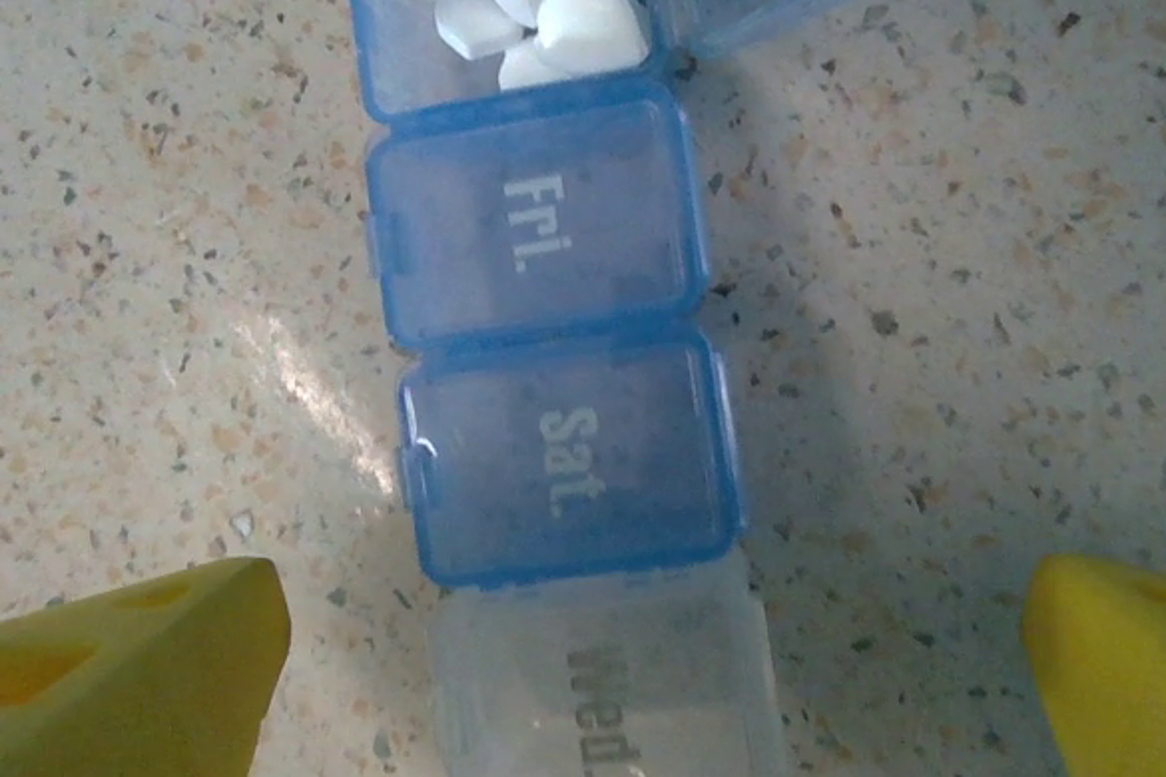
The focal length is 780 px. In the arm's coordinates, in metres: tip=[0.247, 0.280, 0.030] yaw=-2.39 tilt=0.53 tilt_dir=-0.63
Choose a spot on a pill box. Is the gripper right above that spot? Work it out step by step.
Pill box: at (573, 457)
Going straight down, the gripper lands at: (658, 580)
Error right in the picture ≈ -0.009 m
Error up in the picture ≈ 0.017 m
Picture right, in the arm's axes = (cos(yaw), sin(yaw)) = (cos(-2.39), sin(-2.39)) = (-0.731, -0.683)
Picture up, in the arm's axes = (-sin(yaw), cos(yaw)) = (0.683, -0.731)
Move = error right × picture right + error up × picture up = -0.009 × (-0.731, -0.683) + 0.017 × (0.683, -0.731) = (0.018, -0.006) m
Goal = tip + move = (0.247, 0.280) + (0.018, -0.006) = (0.265, 0.274) m
Length of the move = √(0.018² + (-0.006)²) = 0.019 m
Lined up (within 0.02 m)? 0.019 < 0.02, so yes
